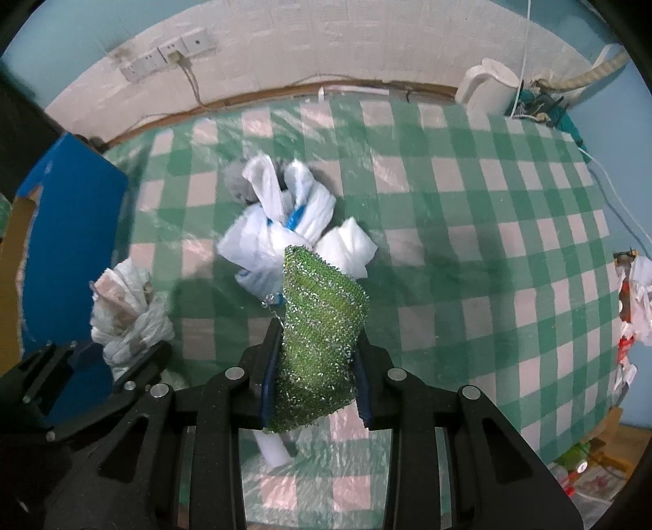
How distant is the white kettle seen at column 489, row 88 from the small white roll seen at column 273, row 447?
Around 80.8 centimeters.

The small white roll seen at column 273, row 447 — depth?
It's roughly 15.7 centimeters from the lens.

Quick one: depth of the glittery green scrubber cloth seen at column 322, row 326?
9.1 centimeters from the camera.

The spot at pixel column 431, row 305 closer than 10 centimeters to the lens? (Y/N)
N.

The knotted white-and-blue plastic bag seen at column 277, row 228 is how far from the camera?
Close to 17.3 centimeters.

